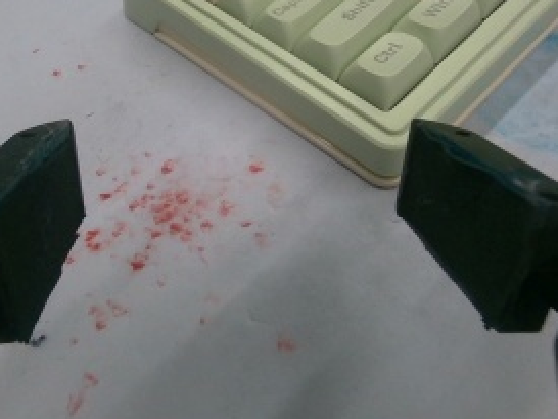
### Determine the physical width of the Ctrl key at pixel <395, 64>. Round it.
2 cm.

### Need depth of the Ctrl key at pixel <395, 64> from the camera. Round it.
12 cm.

